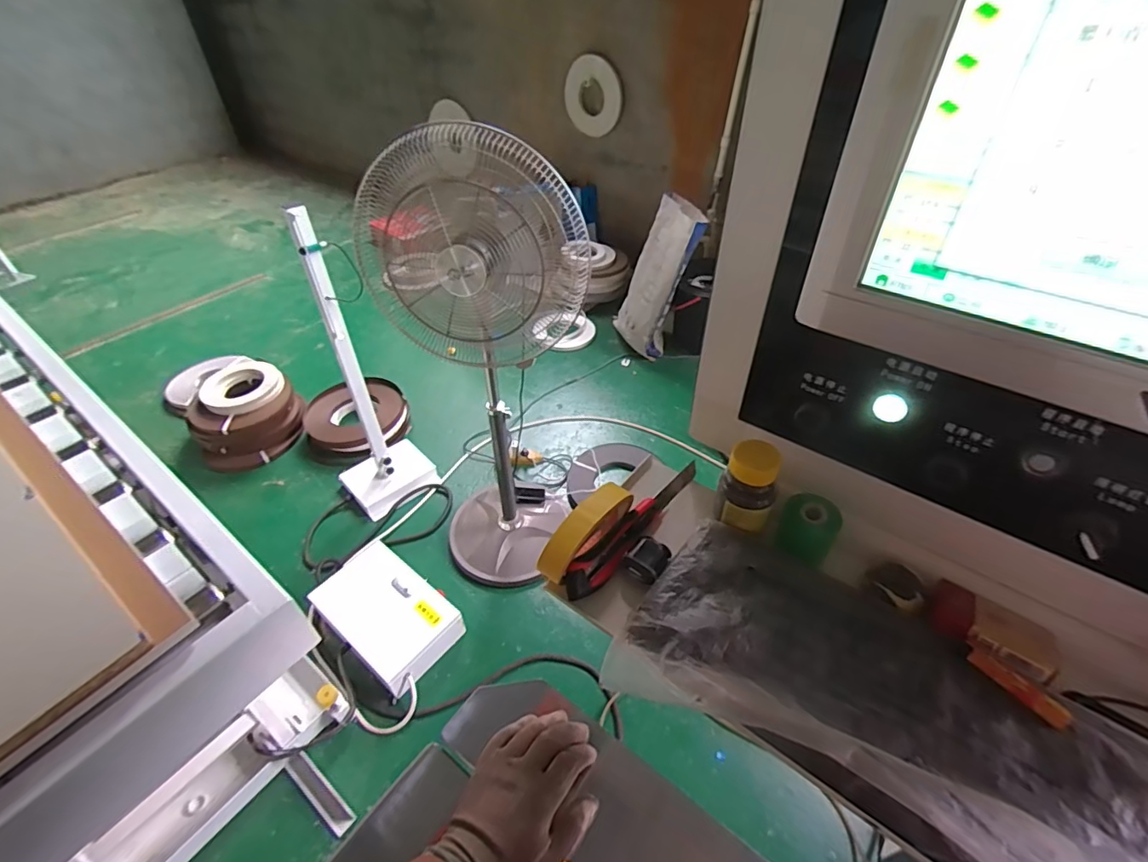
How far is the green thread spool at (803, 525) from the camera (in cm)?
52.3
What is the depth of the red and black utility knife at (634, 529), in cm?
56.7
